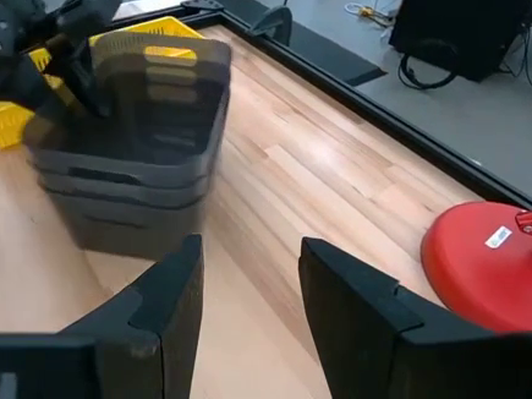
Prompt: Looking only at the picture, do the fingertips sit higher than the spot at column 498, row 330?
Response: Yes.

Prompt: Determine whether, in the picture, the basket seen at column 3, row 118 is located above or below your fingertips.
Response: Above.

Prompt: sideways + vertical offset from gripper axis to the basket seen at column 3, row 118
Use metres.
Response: Left by 0.252 metres; down by 0.032 metres.

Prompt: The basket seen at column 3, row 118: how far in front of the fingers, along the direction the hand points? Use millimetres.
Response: 339 millimetres.

